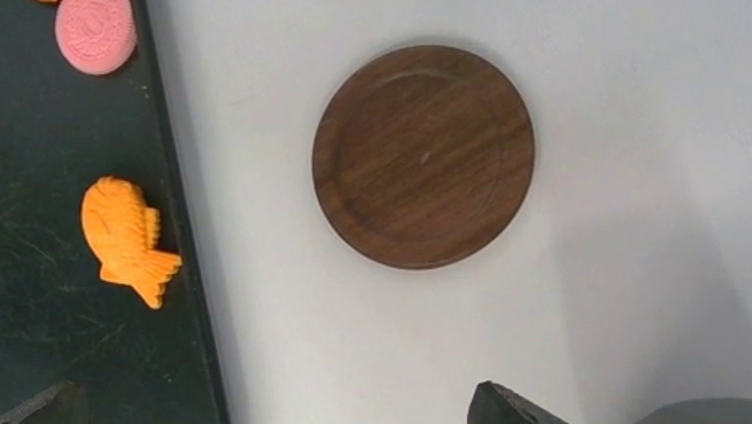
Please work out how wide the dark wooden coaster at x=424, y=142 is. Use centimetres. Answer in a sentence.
A gripper closing on the dark wooden coaster at x=424, y=142 needs an opening of about 8.8 centimetres.
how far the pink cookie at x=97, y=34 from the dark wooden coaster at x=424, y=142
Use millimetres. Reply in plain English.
Straight-line distance, the pink cookie at x=97, y=34 to the dark wooden coaster at x=424, y=142: 164 millimetres.
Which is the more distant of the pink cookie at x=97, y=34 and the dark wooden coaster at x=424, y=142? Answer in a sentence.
Of the pink cookie at x=97, y=34 and the dark wooden coaster at x=424, y=142, the more remote from the camera is the pink cookie.
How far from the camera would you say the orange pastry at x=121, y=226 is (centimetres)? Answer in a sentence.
Measured from the camera, the orange pastry at x=121, y=226 is 31.6 centimetres away.
